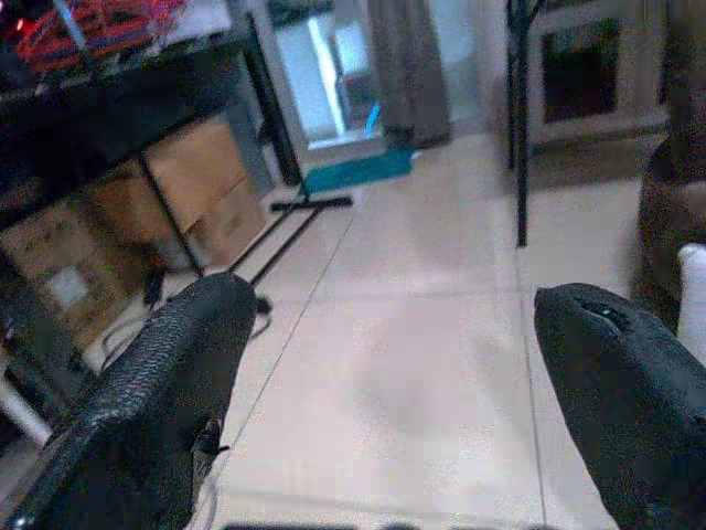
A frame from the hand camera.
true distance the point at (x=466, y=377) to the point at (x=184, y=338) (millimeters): 877
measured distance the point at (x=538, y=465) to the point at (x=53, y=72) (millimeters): 1309
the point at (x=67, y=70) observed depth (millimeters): 1051
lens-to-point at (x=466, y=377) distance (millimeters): 887
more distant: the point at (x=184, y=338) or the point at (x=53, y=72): point at (x=53, y=72)
